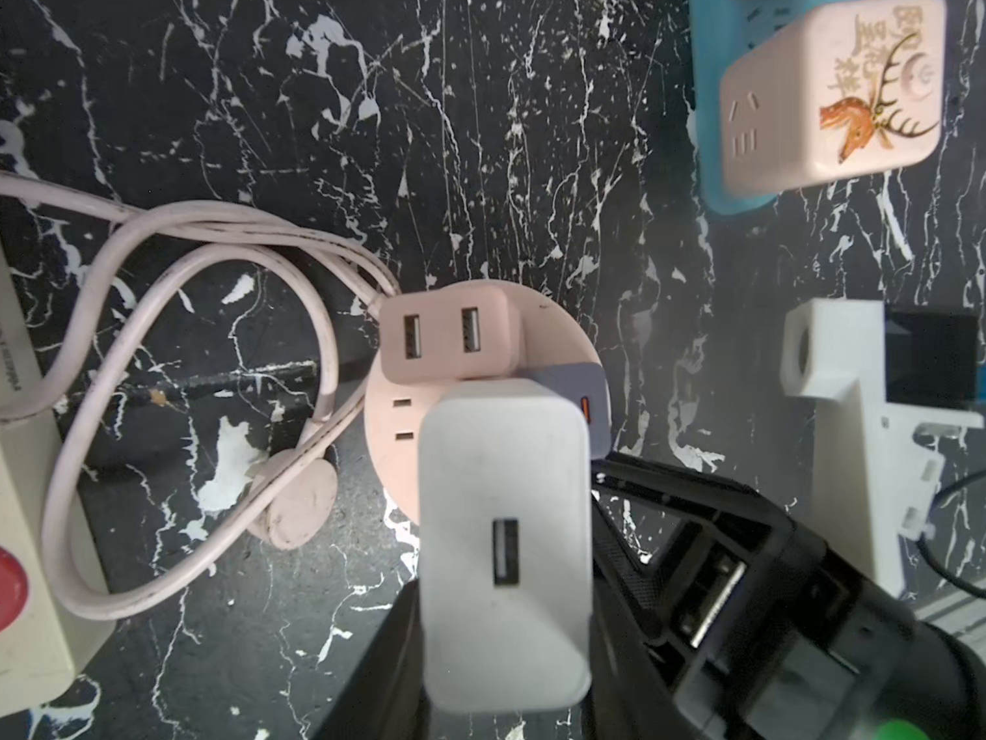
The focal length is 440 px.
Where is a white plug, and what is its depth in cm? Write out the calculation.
Location: (505, 550)
Opposite edges: (423, 546), (590, 545)
Size in the image = √((590 - 423)² + (546 - 545)²) = 167 px
Physical size ≈ 3.2 cm
Distance = focal length × physical size / size in the image = 440 × 3.2 / 167 = 8.4 cm
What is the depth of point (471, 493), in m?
0.082
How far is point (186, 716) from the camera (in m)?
0.202
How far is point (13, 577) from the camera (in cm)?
15.1
